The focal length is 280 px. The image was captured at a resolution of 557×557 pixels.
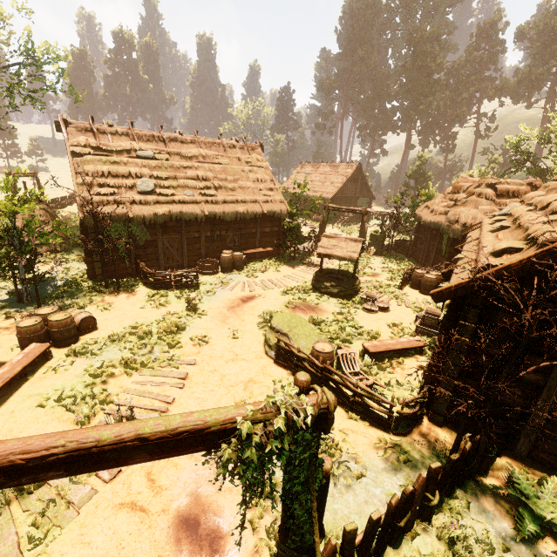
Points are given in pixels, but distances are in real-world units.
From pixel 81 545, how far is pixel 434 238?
71.7 ft

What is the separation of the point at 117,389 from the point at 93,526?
346 centimetres

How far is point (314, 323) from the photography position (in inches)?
458

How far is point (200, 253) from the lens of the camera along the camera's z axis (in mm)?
17676

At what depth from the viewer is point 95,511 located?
5.01 meters

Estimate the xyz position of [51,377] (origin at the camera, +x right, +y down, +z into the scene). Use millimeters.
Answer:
(-6350, 2783, 7805)

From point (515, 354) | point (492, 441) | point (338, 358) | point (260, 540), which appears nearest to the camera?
point (260, 540)

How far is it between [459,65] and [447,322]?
66213 millimetres

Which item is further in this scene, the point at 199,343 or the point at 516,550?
the point at 199,343

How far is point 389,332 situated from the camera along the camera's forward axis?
1139cm

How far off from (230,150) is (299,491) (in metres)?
20.7

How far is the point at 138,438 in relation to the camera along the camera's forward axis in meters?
2.46

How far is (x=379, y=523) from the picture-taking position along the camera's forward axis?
13.2ft

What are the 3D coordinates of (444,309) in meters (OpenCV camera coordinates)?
(8.13, 1.53, 13.64)

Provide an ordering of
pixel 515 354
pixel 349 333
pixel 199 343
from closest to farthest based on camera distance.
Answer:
pixel 515 354 < pixel 199 343 < pixel 349 333

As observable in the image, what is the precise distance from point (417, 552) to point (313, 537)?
234 cm

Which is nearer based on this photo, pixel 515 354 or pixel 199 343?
pixel 515 354

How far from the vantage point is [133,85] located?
2898 inches

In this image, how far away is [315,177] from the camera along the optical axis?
41.1 metres

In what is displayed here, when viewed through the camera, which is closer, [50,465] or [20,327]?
[50,465]

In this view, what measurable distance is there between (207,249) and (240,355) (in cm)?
995

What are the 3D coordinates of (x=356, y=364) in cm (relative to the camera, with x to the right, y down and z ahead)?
(243, 271, 877)

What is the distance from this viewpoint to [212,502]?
17.5ft
